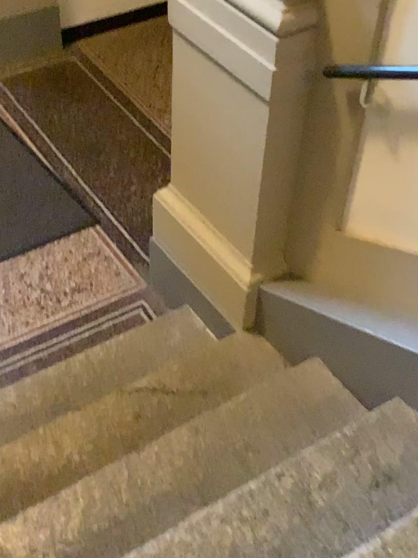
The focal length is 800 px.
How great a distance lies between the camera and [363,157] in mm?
2270

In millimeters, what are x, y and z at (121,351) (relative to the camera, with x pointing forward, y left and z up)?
(2965, 325, -267)

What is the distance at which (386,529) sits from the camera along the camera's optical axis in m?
1.84

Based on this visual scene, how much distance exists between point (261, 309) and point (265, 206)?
391 mm

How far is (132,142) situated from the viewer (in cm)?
415

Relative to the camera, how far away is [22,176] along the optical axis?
3878 mm

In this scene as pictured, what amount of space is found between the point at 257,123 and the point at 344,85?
0.28 metres

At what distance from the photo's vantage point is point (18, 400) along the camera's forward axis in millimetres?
2774

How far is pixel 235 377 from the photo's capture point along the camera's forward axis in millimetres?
2642

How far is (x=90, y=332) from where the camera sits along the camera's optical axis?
124 inches

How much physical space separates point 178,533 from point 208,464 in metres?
0.34

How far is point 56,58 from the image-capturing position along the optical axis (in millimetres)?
4683

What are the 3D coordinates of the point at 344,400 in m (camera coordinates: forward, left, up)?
(2.42, -0.41, -0.36)

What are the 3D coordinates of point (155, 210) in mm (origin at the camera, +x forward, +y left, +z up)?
(2996, 200, 254)

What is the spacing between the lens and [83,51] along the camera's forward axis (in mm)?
4751
